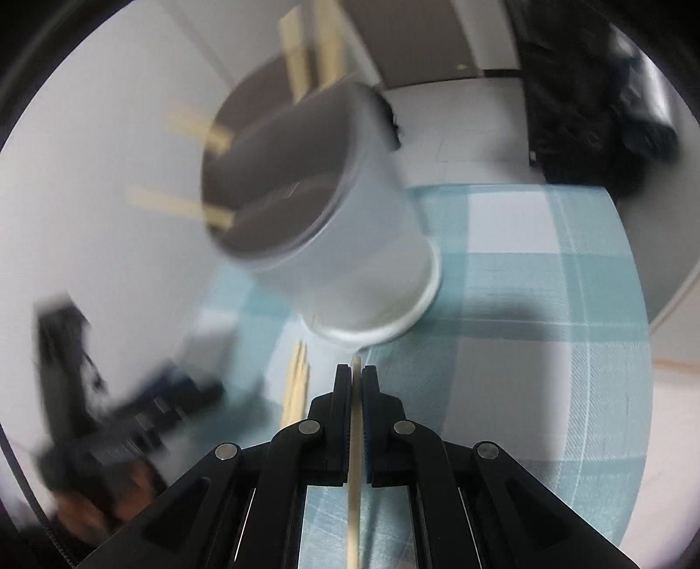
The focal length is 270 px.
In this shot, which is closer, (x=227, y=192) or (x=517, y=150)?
(x=227, y=192)

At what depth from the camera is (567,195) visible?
0.593ft

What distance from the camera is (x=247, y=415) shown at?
0.672ft

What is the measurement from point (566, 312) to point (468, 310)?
0.237 ft

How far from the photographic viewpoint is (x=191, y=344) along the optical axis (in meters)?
0.29

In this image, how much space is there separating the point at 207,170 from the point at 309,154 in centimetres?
7.1

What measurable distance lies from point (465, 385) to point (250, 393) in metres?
0.17

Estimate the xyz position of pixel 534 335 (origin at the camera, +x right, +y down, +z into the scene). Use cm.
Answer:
(11.5, 2.0, 14.6)

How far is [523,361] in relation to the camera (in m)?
0.14

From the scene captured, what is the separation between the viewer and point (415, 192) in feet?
0.86

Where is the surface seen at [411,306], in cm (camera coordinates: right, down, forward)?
(3.4, 0.2, 17.0)

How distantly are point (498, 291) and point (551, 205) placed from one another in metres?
0.11

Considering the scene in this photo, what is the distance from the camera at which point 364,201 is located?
10.3cm

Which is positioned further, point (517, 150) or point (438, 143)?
point (438, 143)

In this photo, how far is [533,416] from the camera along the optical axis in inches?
4.81

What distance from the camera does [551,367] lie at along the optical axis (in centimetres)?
13.1

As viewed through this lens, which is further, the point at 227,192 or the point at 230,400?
the point at 230,400
